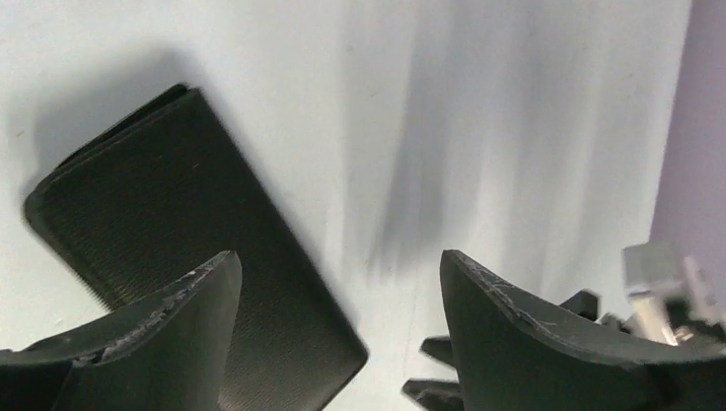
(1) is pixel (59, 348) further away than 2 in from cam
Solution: yes
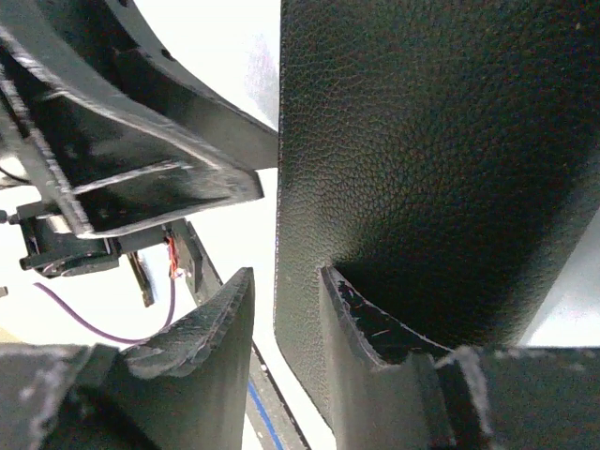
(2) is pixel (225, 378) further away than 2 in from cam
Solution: yes
